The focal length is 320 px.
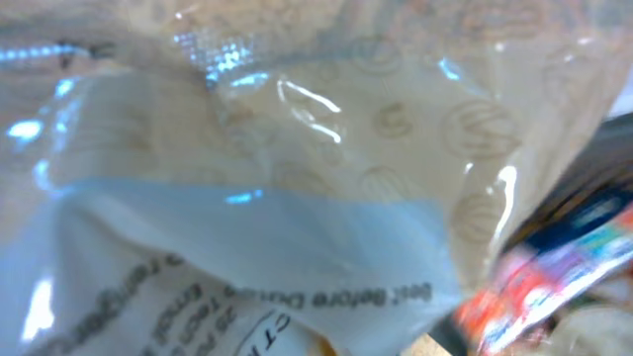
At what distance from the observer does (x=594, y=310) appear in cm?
33.9

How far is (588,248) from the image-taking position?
345 millimetres

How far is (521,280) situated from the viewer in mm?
342

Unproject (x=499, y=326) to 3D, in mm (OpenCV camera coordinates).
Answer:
(186, 151, 324)

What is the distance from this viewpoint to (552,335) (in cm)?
34.6

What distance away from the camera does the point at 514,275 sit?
34.5 cm

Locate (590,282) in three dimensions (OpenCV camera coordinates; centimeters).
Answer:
(28.7, 10.9, 33.4)

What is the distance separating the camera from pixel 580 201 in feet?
1.244

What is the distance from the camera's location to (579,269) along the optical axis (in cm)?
33.8

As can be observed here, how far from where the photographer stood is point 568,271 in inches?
13.35

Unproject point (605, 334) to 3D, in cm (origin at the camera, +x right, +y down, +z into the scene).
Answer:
(29.9, 16.2, 33.1)

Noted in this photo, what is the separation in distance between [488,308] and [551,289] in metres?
0.070

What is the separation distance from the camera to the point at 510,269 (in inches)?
13.76

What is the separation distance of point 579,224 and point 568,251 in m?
0.037
